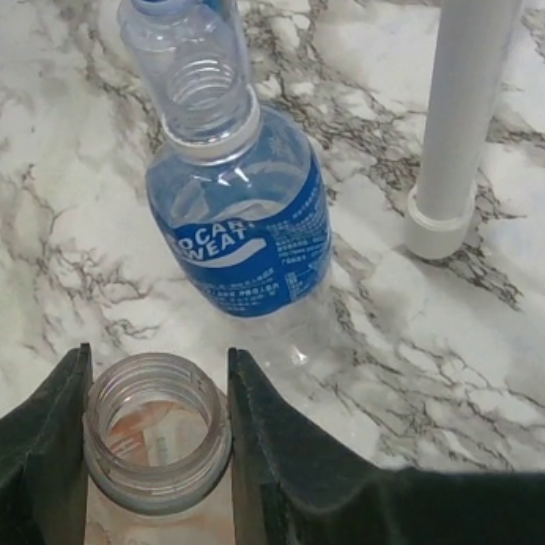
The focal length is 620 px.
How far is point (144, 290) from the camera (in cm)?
40.0
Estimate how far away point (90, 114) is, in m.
0.469
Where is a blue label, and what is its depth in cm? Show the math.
Position in the image: (252, 268)
Edges: (188, 275), (328, 222)
Size in the image = sqrt((328 - 188)^2 + (275 - 222)^2) = 150 px
Actual size: about 5.7 cm
Depth = focal length * actual size / size in the image = 620 * 5.7 / 150 = 23.6 cm
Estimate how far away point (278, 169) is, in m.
0.205
